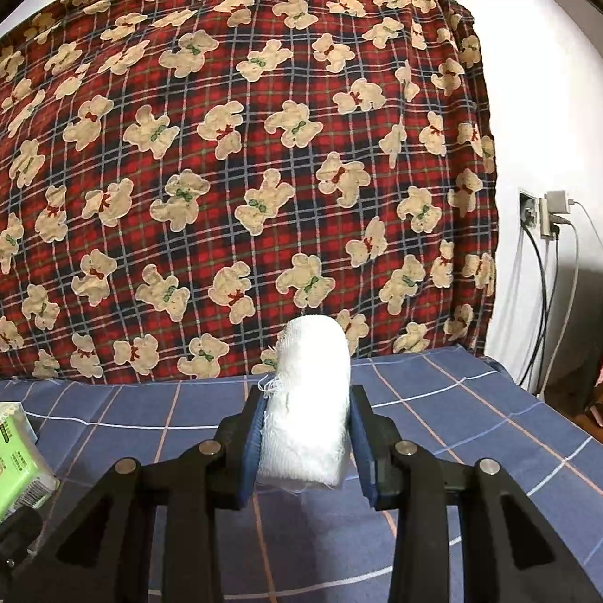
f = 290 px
- the white gauze roll physical width: 3.2 centimeters
- the red plaid quilt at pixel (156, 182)/the white gauze roll closer to camera: The white gauze roll
- distance from the white gauze roll at pixel (305, 440) to the red plaid quilt at pixel (156, 182): 33.1 centimeters
